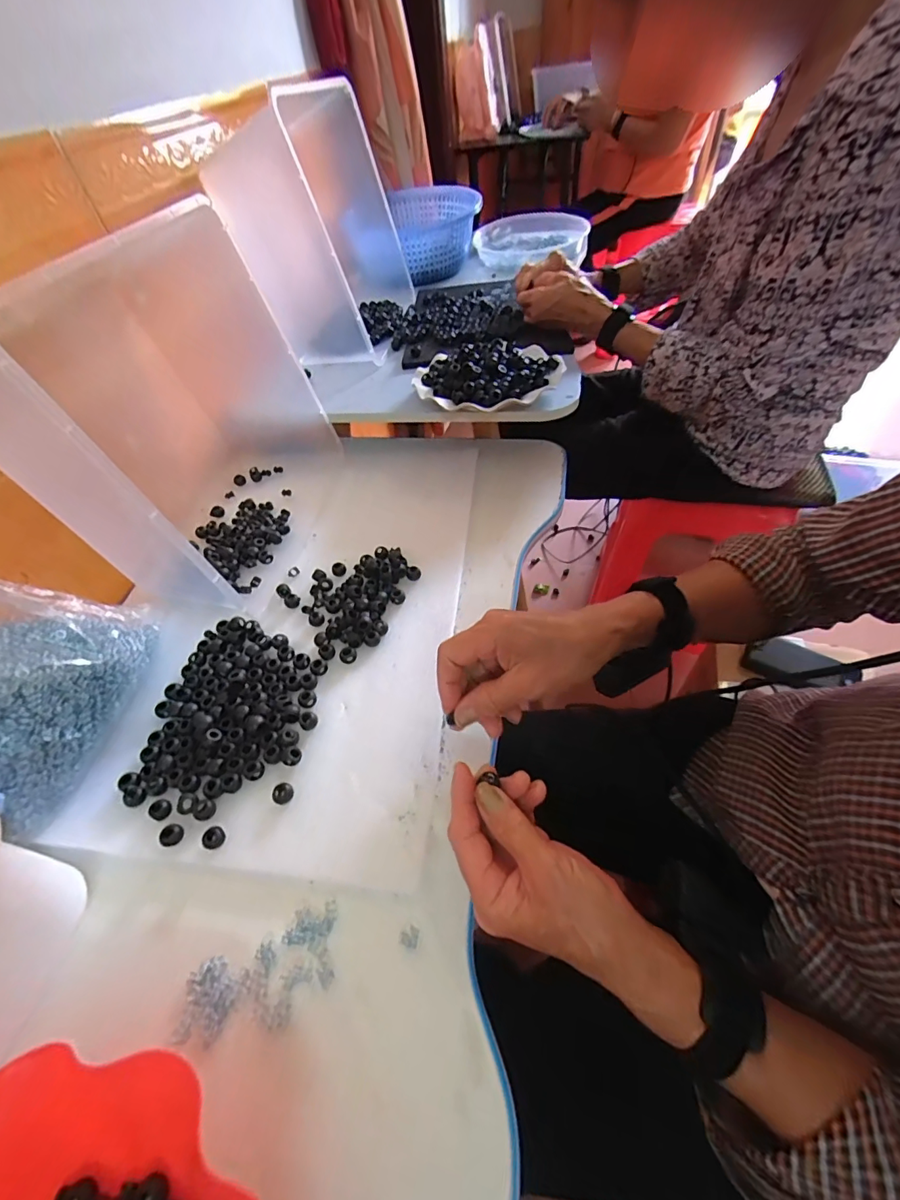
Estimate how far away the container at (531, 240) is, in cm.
95.4
